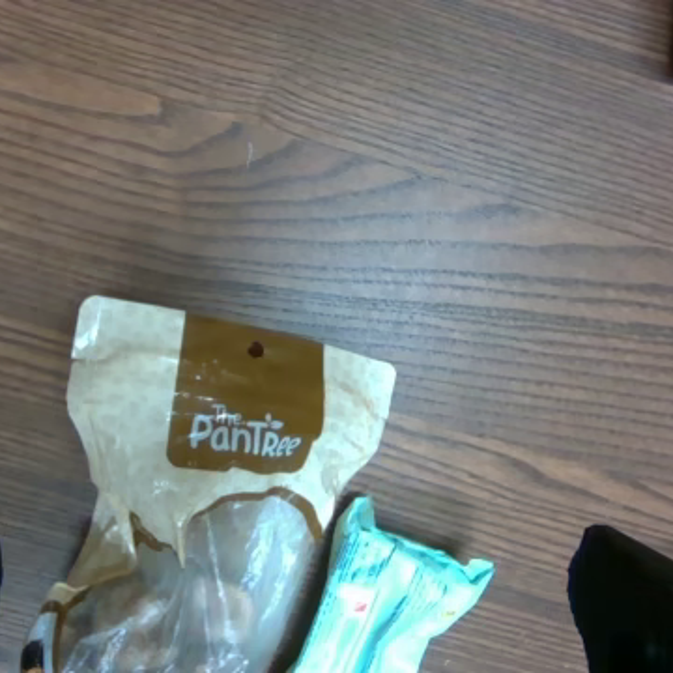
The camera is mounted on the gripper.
If someone meant to list the snack pouch at (229, 412) and the teal Play packet at (402, 589) from left to right but mistakenly went right to left, which would they name first, the snack pouch at (229, 412) or the teal Play packet at (402, 589)?
the teal Play packet
If the camera were pointing due south, would the snack pouch at (229, 412) be east or west of the teal Play packet at (402, 589)?
east
With a dark bar growing down from the image's top, would the snack pouch at (229, 412) stay uncovered longer than the teal Play packet at (402, 589)?
no
Pushing a blind up over this picture from the bottom, which disappears first: the teal Play packet at (402, 589) or the snack pouch at (229, 412)?
the teal Play packet
